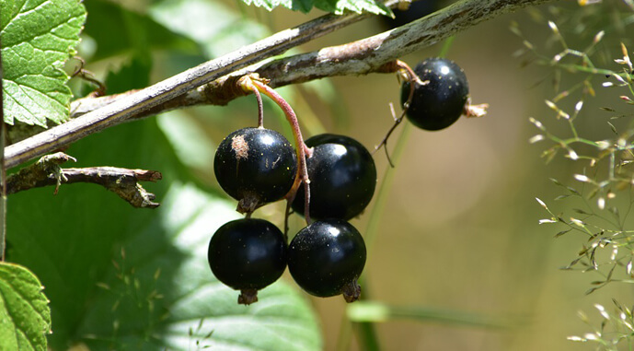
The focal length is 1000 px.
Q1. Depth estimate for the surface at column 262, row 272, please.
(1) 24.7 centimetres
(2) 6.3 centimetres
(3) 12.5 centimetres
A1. (3) 12.5 centimetres

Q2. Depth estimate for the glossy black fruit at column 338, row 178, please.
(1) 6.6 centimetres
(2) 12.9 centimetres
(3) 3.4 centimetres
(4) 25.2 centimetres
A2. (2) 12.9 centimetres

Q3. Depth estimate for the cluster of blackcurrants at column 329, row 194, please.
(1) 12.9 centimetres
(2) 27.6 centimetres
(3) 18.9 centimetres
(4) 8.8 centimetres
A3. (1) 12.9 centimetres

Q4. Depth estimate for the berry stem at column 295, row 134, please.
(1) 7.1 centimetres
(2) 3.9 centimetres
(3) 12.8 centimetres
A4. (3) 12.8 centimetres

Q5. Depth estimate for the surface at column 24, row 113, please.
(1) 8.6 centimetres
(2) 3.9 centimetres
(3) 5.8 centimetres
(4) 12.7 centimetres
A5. (4) 12.7 centimetres

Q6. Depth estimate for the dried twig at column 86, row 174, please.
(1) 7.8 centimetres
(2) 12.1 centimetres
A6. (2) 12.1 centimetres

